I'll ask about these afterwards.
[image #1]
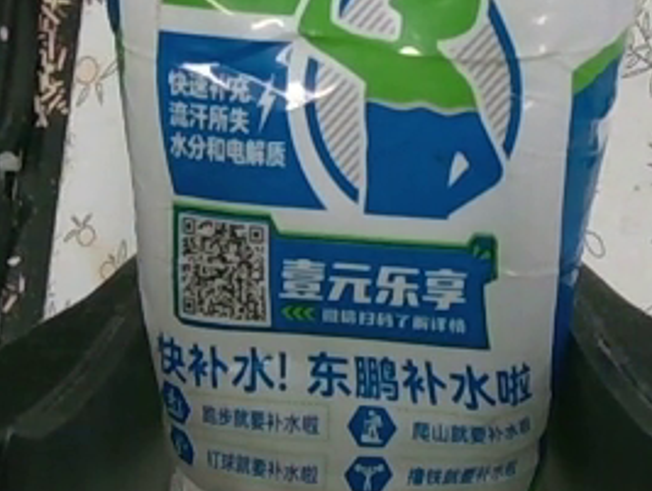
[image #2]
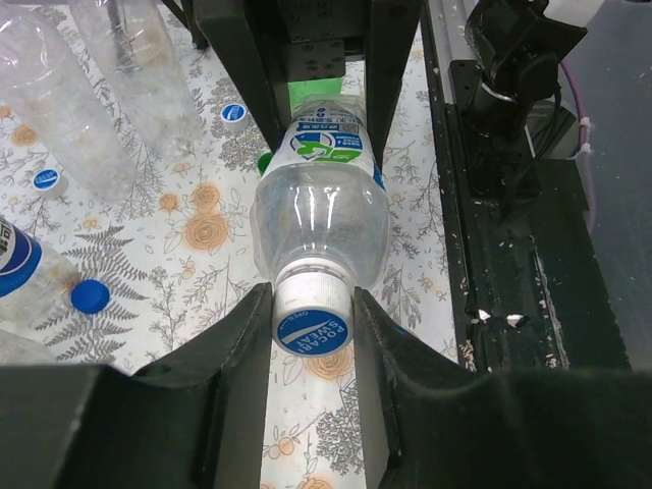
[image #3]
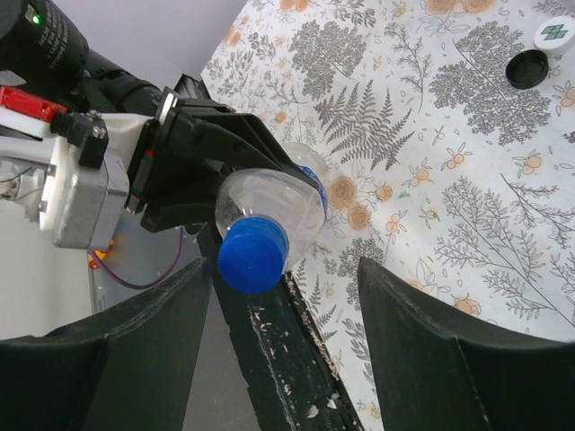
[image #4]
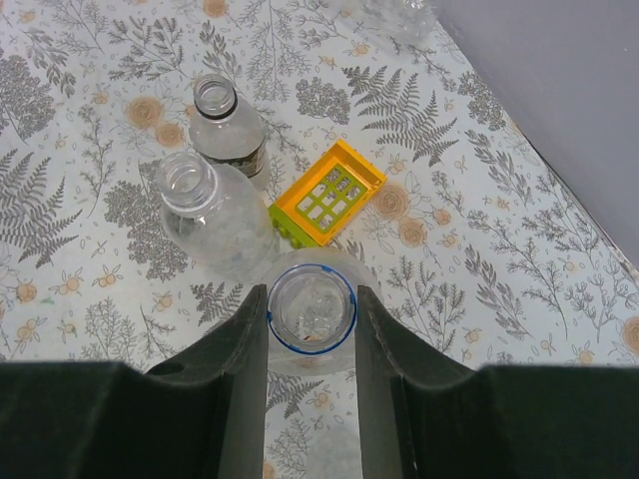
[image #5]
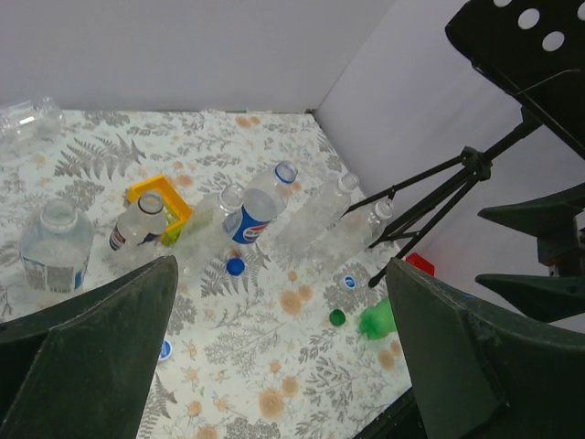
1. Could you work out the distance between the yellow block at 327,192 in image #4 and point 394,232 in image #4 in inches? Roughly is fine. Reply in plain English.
Estimated: 3 inches.
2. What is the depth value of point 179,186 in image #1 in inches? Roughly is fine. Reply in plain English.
Maybe 4 inches.
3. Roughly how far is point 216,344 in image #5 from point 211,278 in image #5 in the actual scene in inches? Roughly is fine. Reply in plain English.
About 4 inches, straight-line.
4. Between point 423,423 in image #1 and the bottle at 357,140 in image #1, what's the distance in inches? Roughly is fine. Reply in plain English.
They're about 1 inch apart.
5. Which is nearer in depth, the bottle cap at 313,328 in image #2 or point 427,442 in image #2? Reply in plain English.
It looks like point 427,442 in image #2 is nearer.
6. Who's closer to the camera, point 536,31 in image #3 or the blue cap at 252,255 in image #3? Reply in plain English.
The blue cap at 252,255 in image #3, I think.
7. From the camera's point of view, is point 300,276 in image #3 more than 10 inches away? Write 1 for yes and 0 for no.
1
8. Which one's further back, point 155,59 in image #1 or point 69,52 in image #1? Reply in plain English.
I'd go with point 69,52 in image #1.
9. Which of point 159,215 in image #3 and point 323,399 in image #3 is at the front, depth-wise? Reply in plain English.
Point 159,215 in image #3 is the nearer one.
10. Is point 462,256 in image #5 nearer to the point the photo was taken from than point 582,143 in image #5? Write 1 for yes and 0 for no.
0
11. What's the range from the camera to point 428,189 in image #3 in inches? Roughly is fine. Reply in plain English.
14 inches or so.
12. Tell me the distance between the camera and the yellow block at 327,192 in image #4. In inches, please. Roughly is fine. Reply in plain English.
Looks like 16 inches.
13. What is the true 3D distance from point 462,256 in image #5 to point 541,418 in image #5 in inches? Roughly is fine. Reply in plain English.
Estimated: 34 inches.
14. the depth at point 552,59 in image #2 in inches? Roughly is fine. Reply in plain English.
Maybe 13 inches.
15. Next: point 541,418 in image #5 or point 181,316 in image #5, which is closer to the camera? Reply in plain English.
It looks like point 541,418 in image #5 is nearer.
